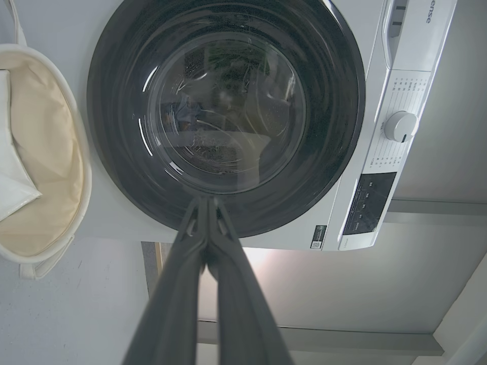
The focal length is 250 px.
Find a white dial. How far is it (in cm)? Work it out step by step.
Position in the image: (401, 127)
Endpoints: (386, 121), (416, 131)
Size in pixels = √((416 - 386)² + (131 - 121)²) = 32 px
True size ≈ 5.2 cm
Distance = focal length × true size / size in pixels = 250 × 5.2 / 32 = 40.6 cm
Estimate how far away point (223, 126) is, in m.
0.511
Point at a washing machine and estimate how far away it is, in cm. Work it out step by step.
Position in the image: (256, 95)
Endpoints: (86, 109), (418, 127)
Size in pixels = √((418 - 86)² + (127 - 109)²) = 332 px
True size ≈ 58.1 cm
Distance = focal length × true size / size in pixels = 250 × 58.1 / 332 = 43.8 cm
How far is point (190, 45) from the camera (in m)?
0.434
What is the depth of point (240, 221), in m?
0.523
